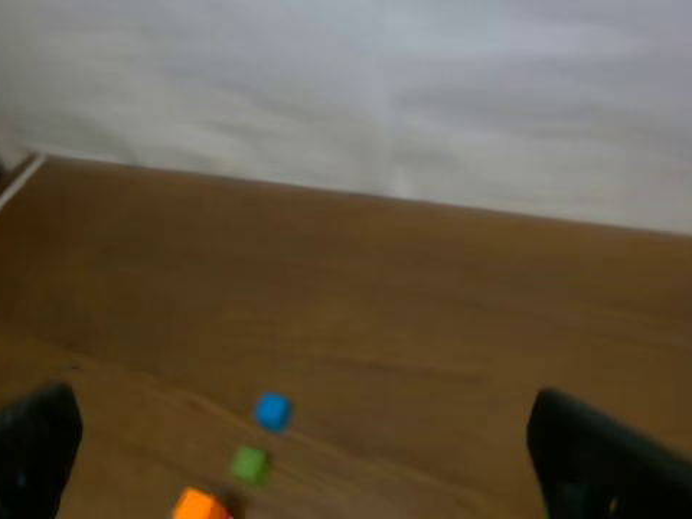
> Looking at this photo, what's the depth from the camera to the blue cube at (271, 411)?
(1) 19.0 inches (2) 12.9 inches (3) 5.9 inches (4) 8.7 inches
1
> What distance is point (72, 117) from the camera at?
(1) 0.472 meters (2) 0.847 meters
2
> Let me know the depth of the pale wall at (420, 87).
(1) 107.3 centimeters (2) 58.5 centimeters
2
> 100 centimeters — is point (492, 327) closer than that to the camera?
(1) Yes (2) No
1
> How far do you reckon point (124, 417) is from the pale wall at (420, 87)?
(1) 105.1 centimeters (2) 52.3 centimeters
2
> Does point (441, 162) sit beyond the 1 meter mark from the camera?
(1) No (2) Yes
1
